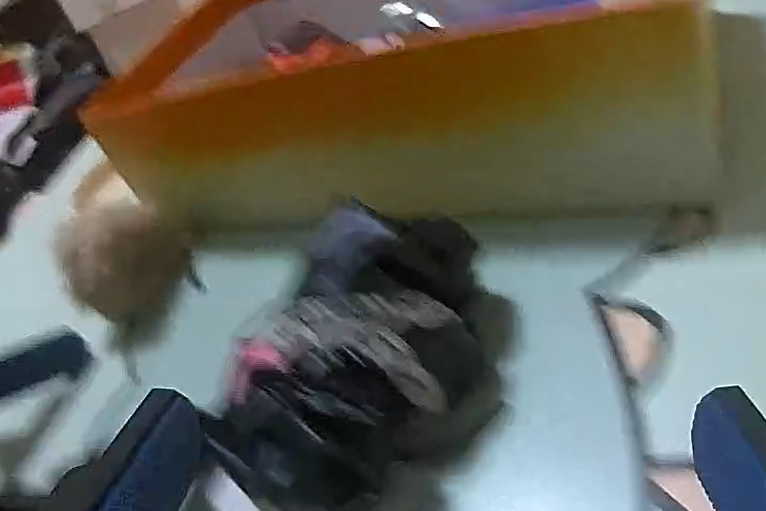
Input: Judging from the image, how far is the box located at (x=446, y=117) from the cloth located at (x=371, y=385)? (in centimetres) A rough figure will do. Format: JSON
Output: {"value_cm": 8}
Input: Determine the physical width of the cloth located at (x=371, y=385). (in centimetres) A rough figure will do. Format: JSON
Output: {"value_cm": 5}
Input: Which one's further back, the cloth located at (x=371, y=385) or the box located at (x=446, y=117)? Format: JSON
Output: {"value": "box"}
